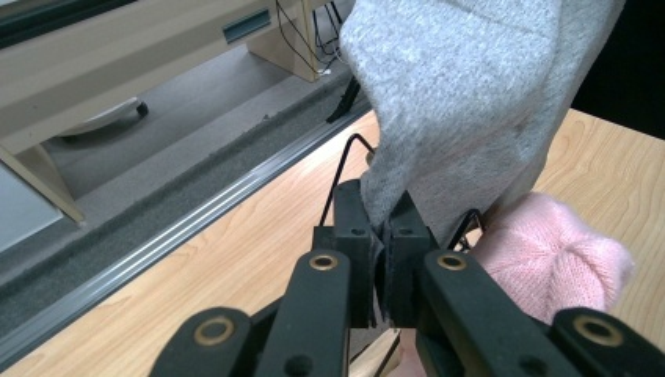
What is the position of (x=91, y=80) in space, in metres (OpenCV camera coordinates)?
(-0.751, -0.334, 1.054)

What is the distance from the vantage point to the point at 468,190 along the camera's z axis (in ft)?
0.456

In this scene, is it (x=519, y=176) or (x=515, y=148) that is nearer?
(x=515, y=148)

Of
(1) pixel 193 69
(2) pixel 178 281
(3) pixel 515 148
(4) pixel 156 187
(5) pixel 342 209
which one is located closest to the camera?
(5) pixel 342 209

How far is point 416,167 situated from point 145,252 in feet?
4.006

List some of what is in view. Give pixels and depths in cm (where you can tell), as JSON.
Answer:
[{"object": "grey hat", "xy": [461, 95], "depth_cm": 8.4}, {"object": "metal rail", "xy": [181, 236]}]

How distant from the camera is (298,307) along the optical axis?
59mm

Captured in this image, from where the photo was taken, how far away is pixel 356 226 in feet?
0.280

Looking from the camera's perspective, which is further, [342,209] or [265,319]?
[342,209]

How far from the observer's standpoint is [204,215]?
1.188 metres

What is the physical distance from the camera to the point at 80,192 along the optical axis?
52.35 inches

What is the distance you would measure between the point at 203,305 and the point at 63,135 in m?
1.624

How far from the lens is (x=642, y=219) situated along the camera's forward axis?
0.356 meters

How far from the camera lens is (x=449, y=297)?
0.202 ft

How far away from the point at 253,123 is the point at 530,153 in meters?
1.453

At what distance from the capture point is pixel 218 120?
1.540 m

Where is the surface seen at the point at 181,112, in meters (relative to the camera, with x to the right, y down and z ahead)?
(-0.717, -0.360, 1.613)

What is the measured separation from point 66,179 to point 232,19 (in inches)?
37.10
